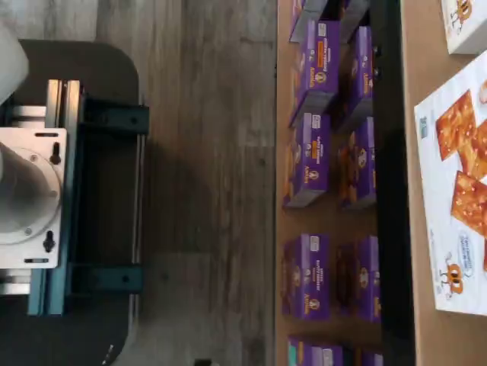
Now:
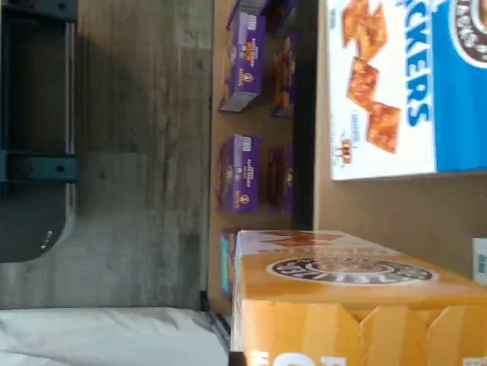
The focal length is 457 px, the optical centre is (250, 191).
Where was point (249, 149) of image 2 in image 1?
[317, 248]
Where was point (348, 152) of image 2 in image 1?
[458, 280]
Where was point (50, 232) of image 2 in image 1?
[112, 346]
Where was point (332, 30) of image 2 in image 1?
[423, 139]
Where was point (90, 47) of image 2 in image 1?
[157, 151]
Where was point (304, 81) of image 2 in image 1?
[390, 192]
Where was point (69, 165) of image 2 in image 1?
[134, 274]
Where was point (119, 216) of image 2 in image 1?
[181, 320]
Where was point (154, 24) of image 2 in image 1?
[218, 127]
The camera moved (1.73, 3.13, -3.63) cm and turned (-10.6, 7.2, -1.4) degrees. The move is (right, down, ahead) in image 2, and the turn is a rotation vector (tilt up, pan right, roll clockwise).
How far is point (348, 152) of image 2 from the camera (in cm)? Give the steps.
Same point in image 1: (458, 280)
Lens distortion: small
With the camera's turn undone = (458, 280) rotated by (10.6, -7.2, 1.4) degrees = (388, 196)
Disparity in y = 196 - 152 = 44 px
Pixels from centre = 196 - 191 = 5 px
Depth = (focal length · move down - pixels from centre · move ahead) / disparity = (457 · 3.13 - 5 · (-3.63)) / 44 = (1430.41 - (-18.15)) / 44 = 1448.56 / 44 = 32.9 cm
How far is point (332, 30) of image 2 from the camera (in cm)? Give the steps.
Same point in image 1: (423, 139)
Lens distortion: small
With the camera's turn undone = (423, 139) rotated by (10.6, -7.2, 1.4) degrees = (367, 58)
Disparity in x = 367 - 332 = 35 px
Pixels from centre = 367 - 250 = 117 px
Depth = (focal length · move right - pixels from centre · move ahead) / disparity = (457 · 1.73 - 117 · (-3.63)) / 35 = (790.61 - (-424.71)) / 35 = 1215.32 / 35 = 34.7 cm
